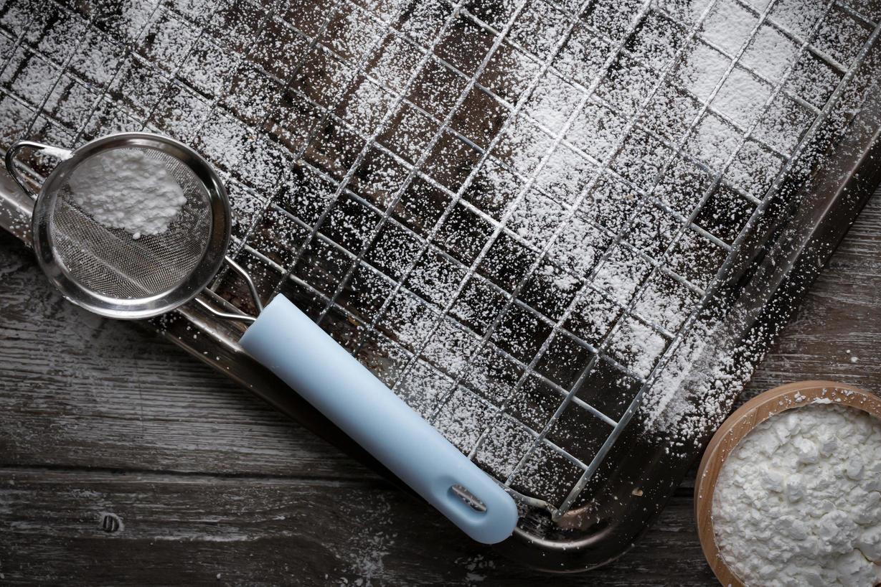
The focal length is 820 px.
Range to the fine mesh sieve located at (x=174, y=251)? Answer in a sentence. The range from the camera to the fine mesh sieve located at (x=174, y=251) is 12.3 inches.
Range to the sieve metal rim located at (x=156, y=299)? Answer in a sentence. The range from the camera to the sieve metal rim located at (x=156, y=299) is 12.1 inches.
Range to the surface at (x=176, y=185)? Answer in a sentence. The range from the camera to the surface at (x=176, y=185) is 12.1 inches.
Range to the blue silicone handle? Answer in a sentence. The range from the camera to the blue silicone handle is 11.3 inches.
